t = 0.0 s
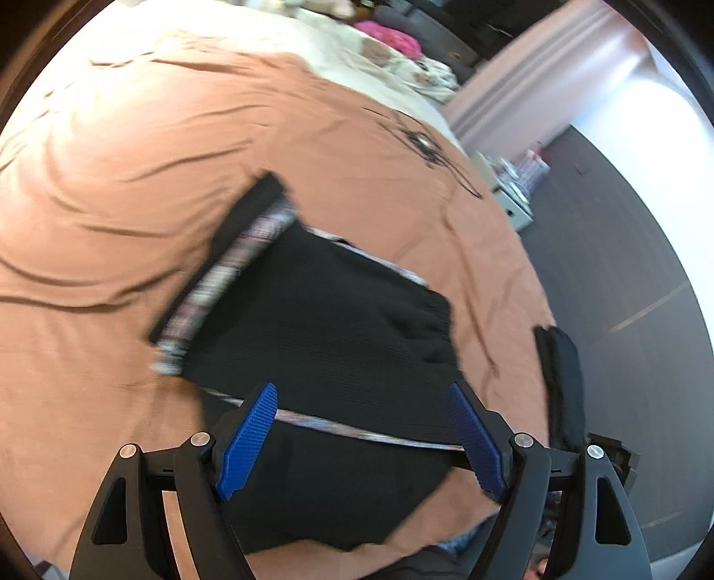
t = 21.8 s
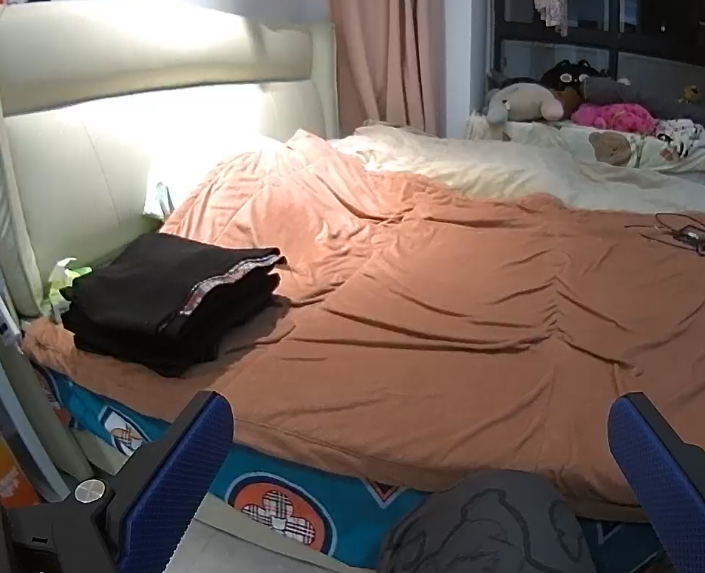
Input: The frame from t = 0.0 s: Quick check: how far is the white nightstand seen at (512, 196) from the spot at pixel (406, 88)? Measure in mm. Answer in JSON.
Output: {"answer_mm": 834}
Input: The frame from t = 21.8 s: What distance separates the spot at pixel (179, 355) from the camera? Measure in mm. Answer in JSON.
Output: {"answer_mm": 543}
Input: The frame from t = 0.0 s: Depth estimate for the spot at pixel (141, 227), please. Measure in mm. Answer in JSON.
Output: {"answer_mm": 196}
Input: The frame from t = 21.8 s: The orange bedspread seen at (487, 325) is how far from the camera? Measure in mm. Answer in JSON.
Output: {"answer_mm": 670}
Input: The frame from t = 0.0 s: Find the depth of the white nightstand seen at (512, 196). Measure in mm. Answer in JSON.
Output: {"answer_mm": 1285}
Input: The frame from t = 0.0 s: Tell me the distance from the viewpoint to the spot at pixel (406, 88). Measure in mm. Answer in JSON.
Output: {"answer_mm": 932}
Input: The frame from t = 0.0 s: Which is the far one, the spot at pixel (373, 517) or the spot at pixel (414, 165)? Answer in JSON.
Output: {"answer": "spot at pixel (414, 165)"}
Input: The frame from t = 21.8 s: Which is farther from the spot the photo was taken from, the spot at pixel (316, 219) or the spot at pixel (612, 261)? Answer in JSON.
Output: {"answer": "spot at pixel (316, 219)"}
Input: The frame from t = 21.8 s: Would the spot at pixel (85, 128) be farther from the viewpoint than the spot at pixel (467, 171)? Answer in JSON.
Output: {"answer": false}
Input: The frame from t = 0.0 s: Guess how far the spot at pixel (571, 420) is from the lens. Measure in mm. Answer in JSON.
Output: {"answer_mm": 427}
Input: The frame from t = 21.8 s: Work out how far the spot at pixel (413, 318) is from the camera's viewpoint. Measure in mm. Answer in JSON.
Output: {"answer_mm": 700}
